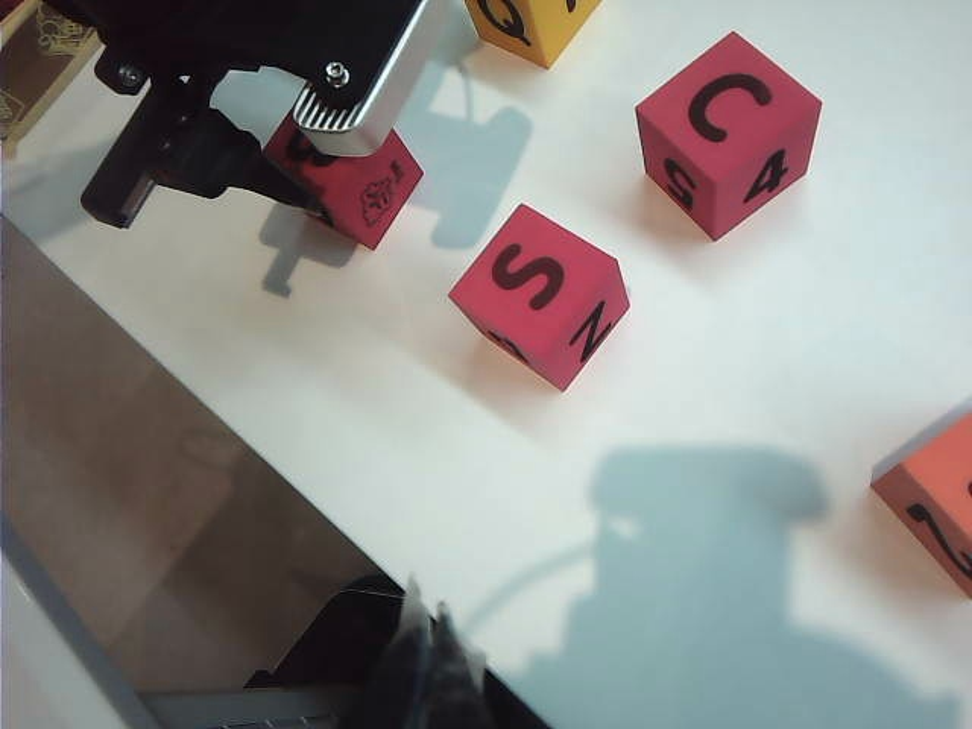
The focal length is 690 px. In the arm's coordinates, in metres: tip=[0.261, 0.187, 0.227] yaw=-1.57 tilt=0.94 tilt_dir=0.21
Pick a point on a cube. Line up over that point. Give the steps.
Cube: at (927, 489)
Spot straight below the gripper: (615, 628)
Offset right in the picture ≈ 0.105 m
Offset up in the picture ≈ 0.043 m
Picture right, in the arm's axes = (cos(yaw), sin(yaw)) = (cos(-1.57), sin(-1.57)) = (0.001, -1.000)
Picture up, in the arm's axes = (-sin(yaw), cos(yaw)) = (1.000, 0.001)
Move = offset right · picture right + offset up · picture up = 0.105 · (0.001, -1.000) + 0.043 · (1.000, 0.001) = (0.043, -0.105) m
New position = tip + move = (0.261, 0.187) + (0.043, -0.105) = (0.304, 0.082) m
Distance to move = √(0.043² + (-0.105)²) = 0.113 m
Lined up before the move (within 0.02 m)? 0.113 ≥ 0.02, so no
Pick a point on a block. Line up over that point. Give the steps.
Block: at (726, 129)
Spot straight below the gripper: (615, 628)
Offset right in the picture ≈ 0.058 m
Offset up in the picture ≈ 0.184 m
Picture right, in the arm's axes = (cos(yaw), sin(yaw)) = (cos(-1.57), sin(-1.57)) = (0.001, -1.000)
Picture up, in the arm's axes = (-sin(yaw), cos(yaw)) = (1.000, 0.001)
Move = offset right · picture right + offset up · picture up = 0.058 · (0.001, -1.000) + 0.184 · (1.000, 0.001) = (0.184, -0.058) m
New position = tip + move = (0.261, 0.187) + (0.184, -0.058) = (0.445, 0.129) m
Distance to move = √(0.184² + (-0.058)²) = 0.193 m
Lined up before the move (within 0.02 m)? 0.193 ≥ 0.02, so no
